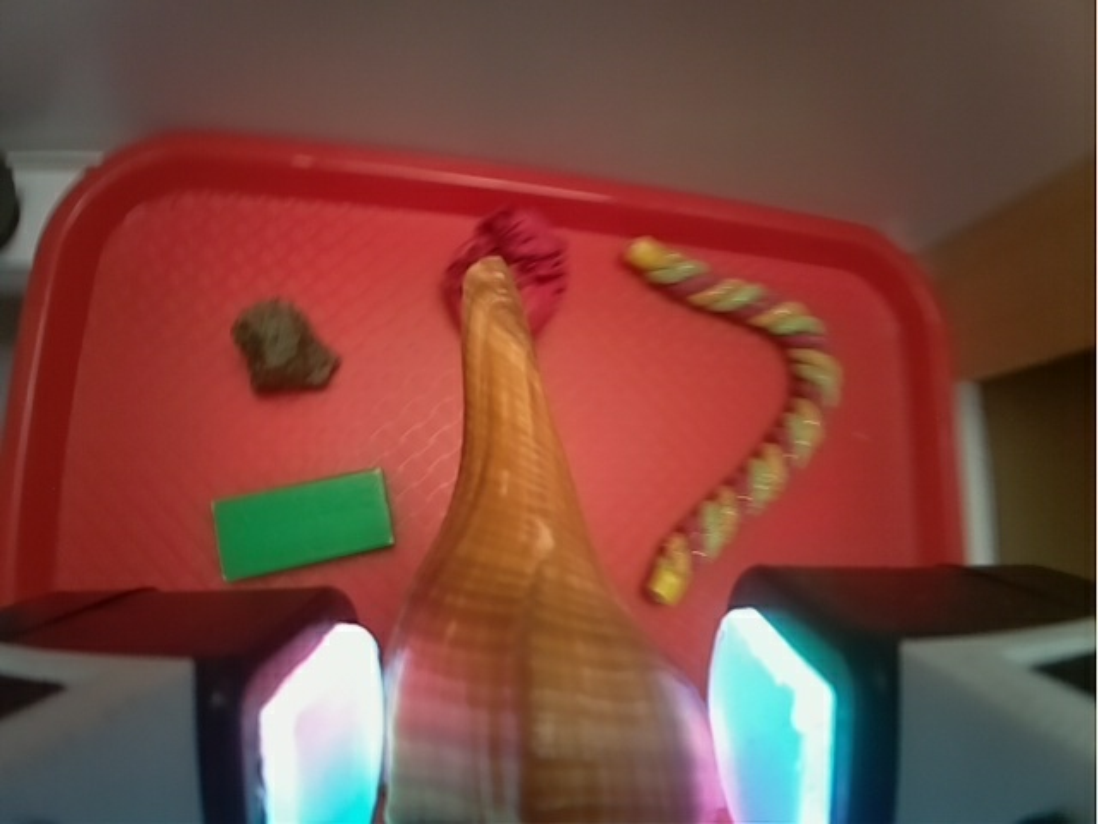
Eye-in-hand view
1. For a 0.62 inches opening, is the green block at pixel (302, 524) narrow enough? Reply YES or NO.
NO
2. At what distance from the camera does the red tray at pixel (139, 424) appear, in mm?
approximately 212 millimeters
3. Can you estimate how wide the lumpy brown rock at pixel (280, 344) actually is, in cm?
approximately 3.8 centimeters
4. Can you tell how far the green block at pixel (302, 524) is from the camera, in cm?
approximately 20.1 centimeters
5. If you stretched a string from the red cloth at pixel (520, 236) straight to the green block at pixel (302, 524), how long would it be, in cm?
approximately 13.2 centimeters
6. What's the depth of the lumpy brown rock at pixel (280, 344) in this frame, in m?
approximately 0.194 meters
